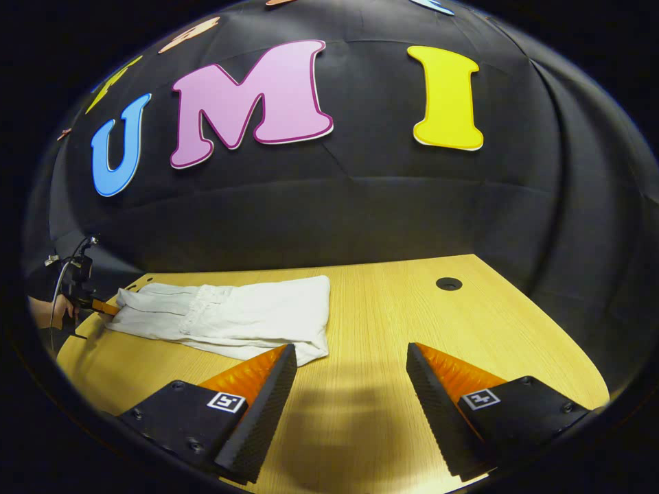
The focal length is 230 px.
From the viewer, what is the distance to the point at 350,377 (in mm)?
224

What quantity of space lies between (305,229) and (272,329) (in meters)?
0.26

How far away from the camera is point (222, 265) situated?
1.777ft

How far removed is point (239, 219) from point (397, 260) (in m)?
0.39

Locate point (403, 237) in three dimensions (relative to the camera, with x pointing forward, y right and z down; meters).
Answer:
(0.481, 0.170, -0.026)

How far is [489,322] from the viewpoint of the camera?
0.855ft

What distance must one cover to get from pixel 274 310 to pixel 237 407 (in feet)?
0.98

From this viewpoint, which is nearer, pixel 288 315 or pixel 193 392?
pixel 193 392

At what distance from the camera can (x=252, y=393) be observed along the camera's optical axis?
8.0cm

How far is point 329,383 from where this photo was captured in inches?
8.61

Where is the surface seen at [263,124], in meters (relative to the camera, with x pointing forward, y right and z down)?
(0.352, -0.131, -0.269)

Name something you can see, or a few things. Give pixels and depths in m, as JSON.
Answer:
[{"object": "wooden table", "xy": [425, 322], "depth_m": 0.300}]

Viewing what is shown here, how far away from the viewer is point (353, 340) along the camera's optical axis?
0.952 ft

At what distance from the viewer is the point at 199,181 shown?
0.41 metres

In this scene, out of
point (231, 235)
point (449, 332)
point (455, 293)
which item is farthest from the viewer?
point (231, 235)

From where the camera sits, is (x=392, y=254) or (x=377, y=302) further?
(x=392, y=254)

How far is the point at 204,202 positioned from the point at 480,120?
0.66 metres

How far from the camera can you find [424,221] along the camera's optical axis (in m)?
0.46
